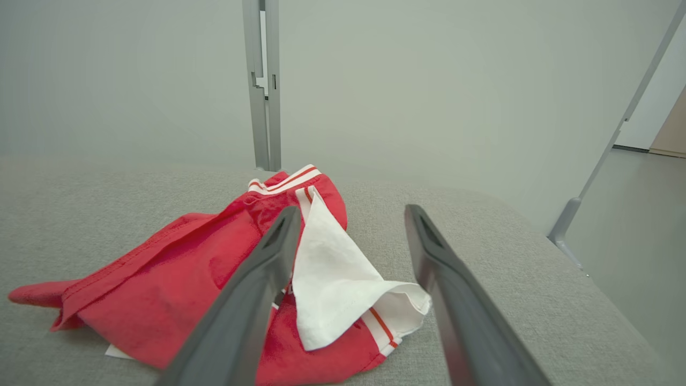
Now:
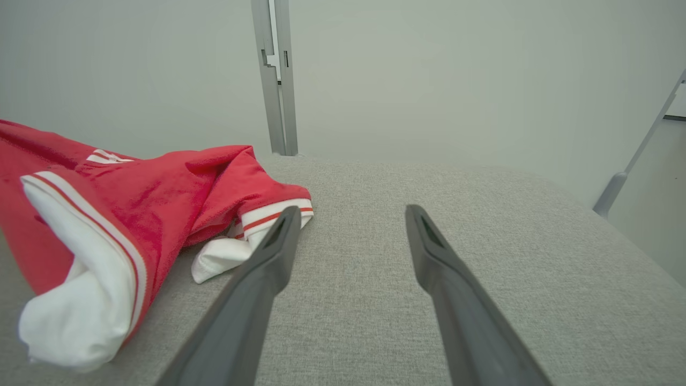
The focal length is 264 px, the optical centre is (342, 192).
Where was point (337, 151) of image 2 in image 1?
[318, 168]
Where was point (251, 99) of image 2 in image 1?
[239, 116]
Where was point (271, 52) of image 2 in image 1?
[260, 75]
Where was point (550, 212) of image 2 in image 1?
[498, 230]
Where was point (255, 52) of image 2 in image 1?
[245, 72]
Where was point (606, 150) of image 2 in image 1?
[561, 178]
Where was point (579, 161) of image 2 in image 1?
[537, 187]
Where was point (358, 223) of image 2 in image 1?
hidden
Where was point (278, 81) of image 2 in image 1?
[266, 97]
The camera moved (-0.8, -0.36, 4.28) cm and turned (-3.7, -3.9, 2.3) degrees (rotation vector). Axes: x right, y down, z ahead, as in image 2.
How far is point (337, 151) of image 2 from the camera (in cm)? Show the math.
Match in image 1: (318, 168)
Lens distortion: small
Without the rotation = (318, 168) rotated by (3.7, 3.9, -2.3) degrees = (335, 151)
Parallax in x = 335 - 337 = -2 px, too small to triangulate
Estimated depth ≈ 74.6 cm
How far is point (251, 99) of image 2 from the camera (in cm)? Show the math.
Match in image 1: (239, 116)
Lens distortion: small
Without the rotation = (239, 116) rotated by (3.7, 3.9, -2.3) degrees = (254, 103)
Parallax in y = 103 - 99 = 4 px, too small to triangulate
Estimated depth ≈ 68.0 cm
